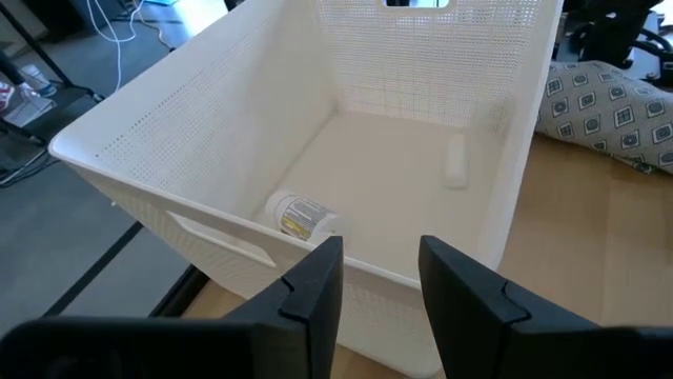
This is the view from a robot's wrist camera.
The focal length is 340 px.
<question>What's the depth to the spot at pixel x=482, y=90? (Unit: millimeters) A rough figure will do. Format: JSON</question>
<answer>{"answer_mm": 427}</answer>
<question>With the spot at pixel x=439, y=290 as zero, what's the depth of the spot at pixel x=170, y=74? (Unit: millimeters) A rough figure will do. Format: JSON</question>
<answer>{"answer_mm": 219}</answer>
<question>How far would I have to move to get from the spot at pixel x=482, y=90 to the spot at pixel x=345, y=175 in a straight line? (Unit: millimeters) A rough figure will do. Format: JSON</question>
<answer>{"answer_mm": 204}</answer>
